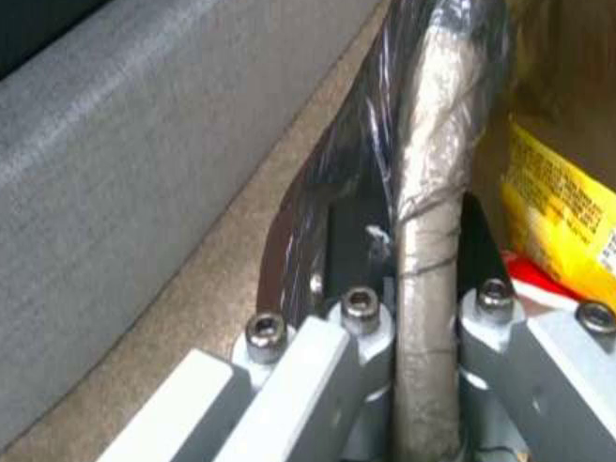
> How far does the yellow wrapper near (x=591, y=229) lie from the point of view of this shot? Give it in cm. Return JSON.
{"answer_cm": 20.4}
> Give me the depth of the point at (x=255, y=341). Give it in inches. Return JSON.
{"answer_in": 3.6}
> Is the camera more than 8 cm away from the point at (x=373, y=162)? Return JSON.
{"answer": true}
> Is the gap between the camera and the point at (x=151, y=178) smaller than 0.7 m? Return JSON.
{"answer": true}
